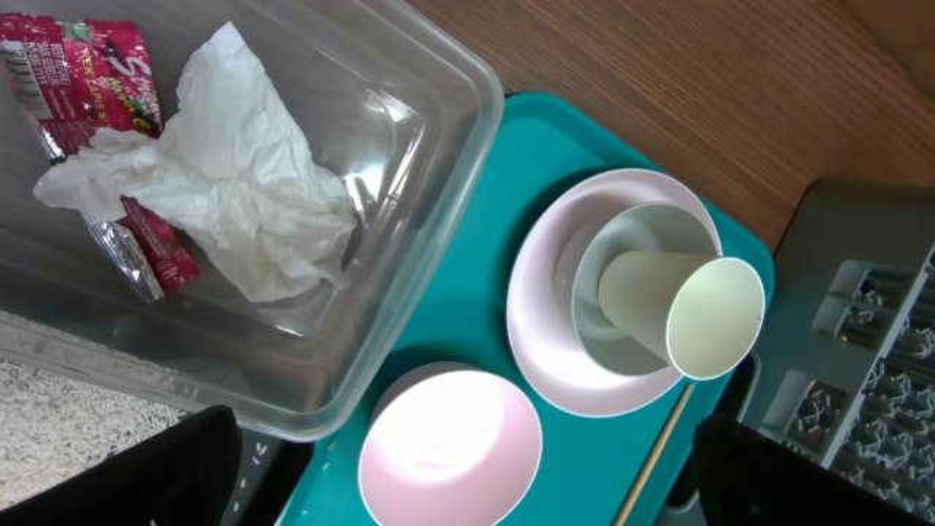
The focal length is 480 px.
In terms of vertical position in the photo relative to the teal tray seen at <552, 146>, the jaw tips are further down.
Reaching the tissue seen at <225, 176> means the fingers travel 12.3 centimeters left, 0.7 centimeters up and 16.4 centimeters forward.
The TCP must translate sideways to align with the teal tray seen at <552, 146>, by 5.8 centimeters right.
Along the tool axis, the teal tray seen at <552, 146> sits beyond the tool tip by 26.4 centimeters.
